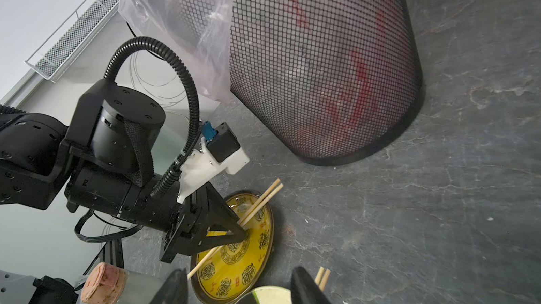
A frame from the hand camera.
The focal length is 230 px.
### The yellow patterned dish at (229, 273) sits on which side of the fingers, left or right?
left

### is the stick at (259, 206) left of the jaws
no

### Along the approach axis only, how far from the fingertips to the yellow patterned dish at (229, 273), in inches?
5

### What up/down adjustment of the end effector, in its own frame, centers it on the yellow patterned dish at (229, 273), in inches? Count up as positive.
-7

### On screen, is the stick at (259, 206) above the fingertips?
yes

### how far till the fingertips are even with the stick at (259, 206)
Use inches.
7

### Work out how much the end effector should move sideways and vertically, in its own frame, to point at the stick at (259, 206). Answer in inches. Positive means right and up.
1, -4

